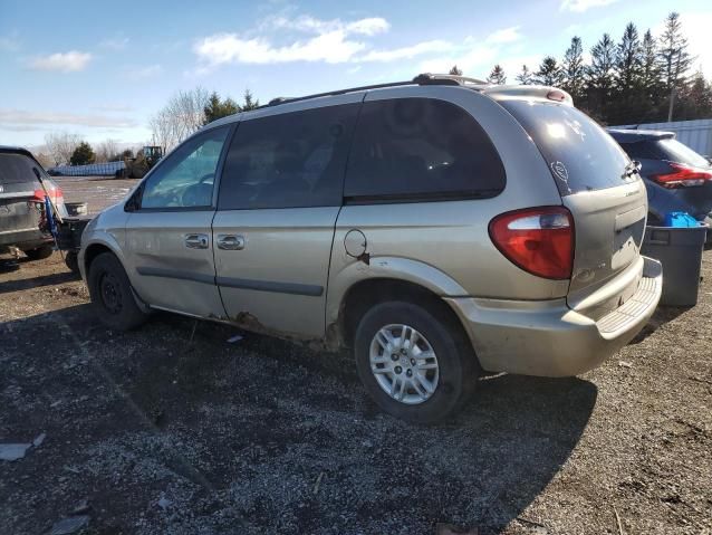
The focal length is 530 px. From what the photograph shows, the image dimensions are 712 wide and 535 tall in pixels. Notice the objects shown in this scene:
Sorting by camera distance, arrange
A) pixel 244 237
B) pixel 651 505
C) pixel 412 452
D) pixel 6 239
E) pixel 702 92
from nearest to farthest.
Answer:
1. pixel 651 505
2. pixel 412 452
3. pixel 244 237
4. pixel 6 239
5. pixel 702 92

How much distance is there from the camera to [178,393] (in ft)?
12.5

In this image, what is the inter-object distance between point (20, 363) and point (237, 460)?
2.70m

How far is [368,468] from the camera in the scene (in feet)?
9.25

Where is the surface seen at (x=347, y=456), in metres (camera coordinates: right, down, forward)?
(-0.05, 1.05, 2.94)

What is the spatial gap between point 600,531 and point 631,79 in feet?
230

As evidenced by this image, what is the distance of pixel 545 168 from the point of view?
2.64 m

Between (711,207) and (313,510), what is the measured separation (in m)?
6.11

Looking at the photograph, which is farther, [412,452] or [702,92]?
[702,92]

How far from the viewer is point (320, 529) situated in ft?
7.83

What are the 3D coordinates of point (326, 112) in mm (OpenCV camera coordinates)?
(-195, -1021, 3478)

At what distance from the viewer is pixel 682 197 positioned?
6001 mm

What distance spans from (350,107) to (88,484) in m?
2.62

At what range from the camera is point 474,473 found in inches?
107

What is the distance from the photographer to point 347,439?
3.11 meters

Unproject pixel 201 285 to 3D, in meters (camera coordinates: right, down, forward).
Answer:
(-1.21, 0.14, 4.14)

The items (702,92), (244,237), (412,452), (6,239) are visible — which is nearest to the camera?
(412,452)

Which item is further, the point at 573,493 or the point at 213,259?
the point at 213,259

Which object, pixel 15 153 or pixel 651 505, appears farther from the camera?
pixel 15 153

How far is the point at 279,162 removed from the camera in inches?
144

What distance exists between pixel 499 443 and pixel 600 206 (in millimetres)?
1418

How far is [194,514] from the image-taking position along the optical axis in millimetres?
2524

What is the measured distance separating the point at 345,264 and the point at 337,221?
262 millimetres
